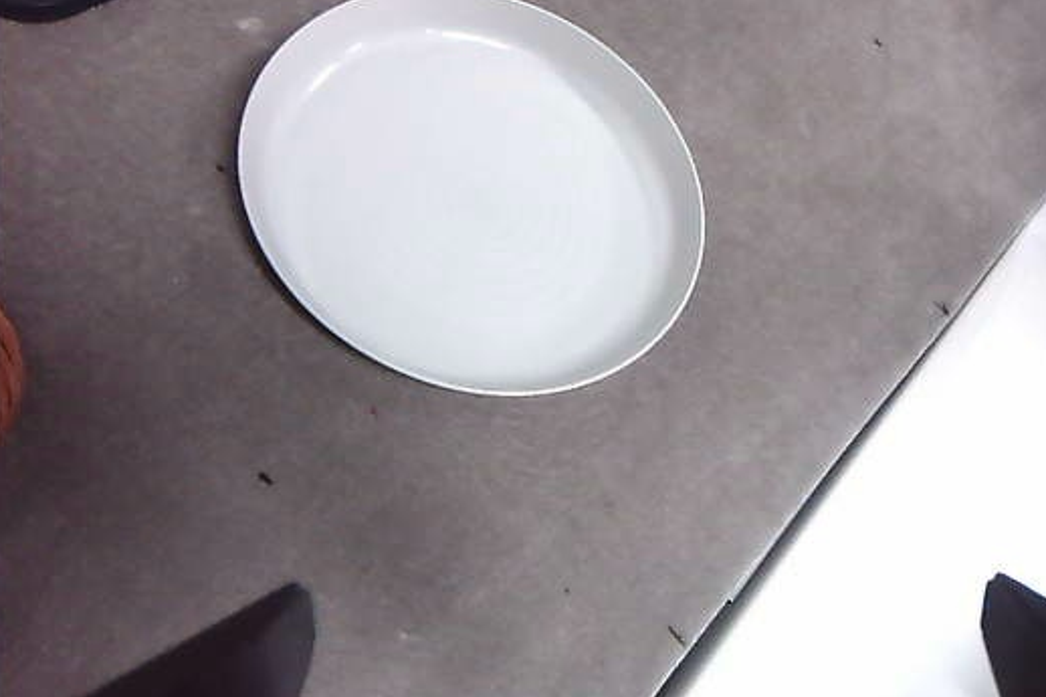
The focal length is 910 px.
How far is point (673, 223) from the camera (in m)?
0.409
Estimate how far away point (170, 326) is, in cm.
32.2
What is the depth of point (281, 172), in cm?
34.9
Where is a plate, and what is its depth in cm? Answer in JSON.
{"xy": [471, 190], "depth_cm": 38.1}
